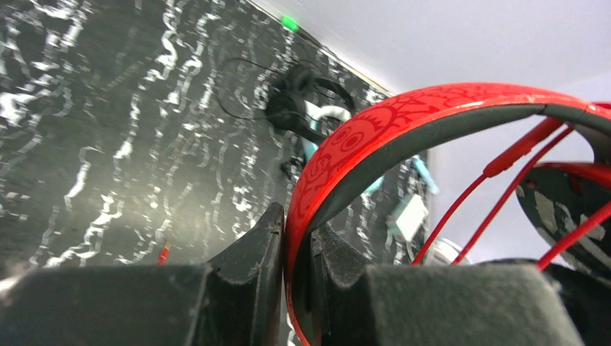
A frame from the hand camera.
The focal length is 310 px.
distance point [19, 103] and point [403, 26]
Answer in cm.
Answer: 63.9 cm
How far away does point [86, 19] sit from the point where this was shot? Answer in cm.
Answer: 42.4 cm
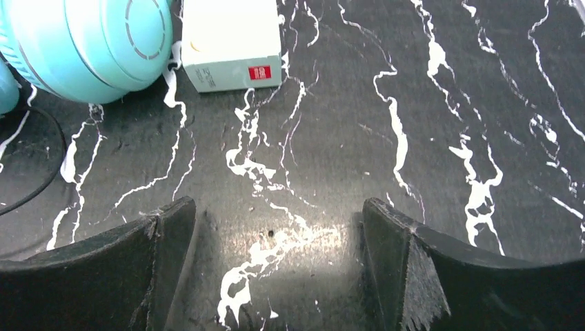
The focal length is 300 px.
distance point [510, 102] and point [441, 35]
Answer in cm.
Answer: 6.5 cm
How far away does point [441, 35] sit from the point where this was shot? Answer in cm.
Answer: 20.8 cm
